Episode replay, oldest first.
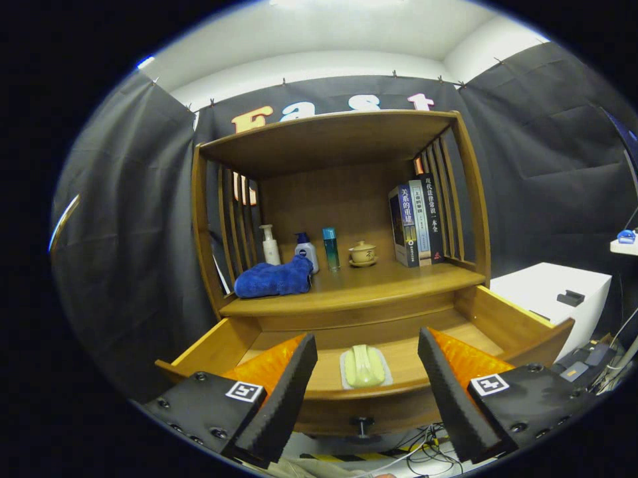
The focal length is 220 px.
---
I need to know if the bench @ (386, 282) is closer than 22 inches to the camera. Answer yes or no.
yes
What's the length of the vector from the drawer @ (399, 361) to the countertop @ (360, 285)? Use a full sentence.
Taking depth into account, the drawer @ (399, 361) and the countertop @ (360, 285) are 8.2 inches apart.
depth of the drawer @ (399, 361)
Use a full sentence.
Measured from the camera, the drawer @ (399, 361) is 11.6 inches away.
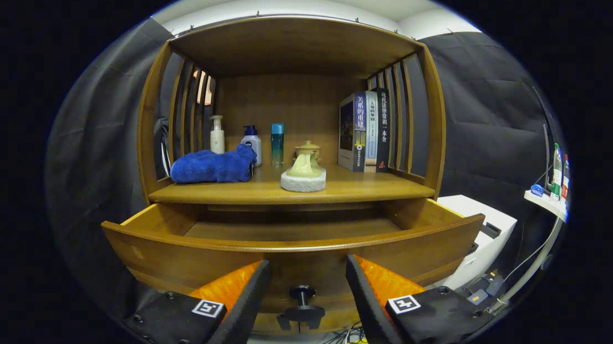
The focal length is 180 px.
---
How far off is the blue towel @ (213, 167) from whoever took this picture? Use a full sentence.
The estimated depth of the blue towel @ (213, 167) from the camera is 12.4 inches.
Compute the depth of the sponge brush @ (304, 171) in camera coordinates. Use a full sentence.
The sponge brush @ (304, 171) is at a depth of 11.4 inches.
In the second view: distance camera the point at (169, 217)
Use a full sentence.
From where the picture was taken, the point at (169, 217) is about 10.7 inches away.
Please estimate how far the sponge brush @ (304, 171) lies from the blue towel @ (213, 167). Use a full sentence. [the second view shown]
The vector from the sponge brush @ (304, 171) to the blue towel @ (213, 167) has a length of 6.9 inches.
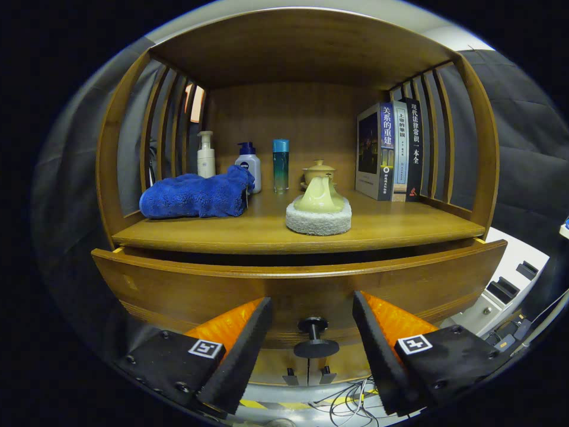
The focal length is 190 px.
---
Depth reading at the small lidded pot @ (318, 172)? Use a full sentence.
In this image, the depth of the small lidded pot @ (318, 172) is roughly 17.0 inches.
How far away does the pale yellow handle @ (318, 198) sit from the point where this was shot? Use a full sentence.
From where the picture was taken, the pale yellow handle @ (318, 198) is about 8.0 inches away.
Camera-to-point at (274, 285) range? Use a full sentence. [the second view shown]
The point at (274, 285) appears at a camera distance of 5.2 inches.
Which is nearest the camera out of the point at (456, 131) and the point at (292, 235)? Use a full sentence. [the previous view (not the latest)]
Of the point at (456, 131) and the point at (292, 235), the camera is closer to the point at (292, 235).
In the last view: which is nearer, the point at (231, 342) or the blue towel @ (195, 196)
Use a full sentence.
Of the point at (231, 342) and the blue towel @ (195, 196), the shallower in depth is the point at (231, 342).
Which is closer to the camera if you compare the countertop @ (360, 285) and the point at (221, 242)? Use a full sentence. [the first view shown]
Looking at the countertop @ (360, 285) and the point at (221, 242), the camera sits closer to the countertop @ (360, 285).
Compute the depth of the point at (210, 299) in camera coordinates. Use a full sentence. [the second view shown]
The estimated depth of the point at (210, 299) from the camera is 2.6 inches.
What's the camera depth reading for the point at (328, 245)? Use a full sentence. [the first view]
The point at (328, 245) is at a depth of 25.7 inches.
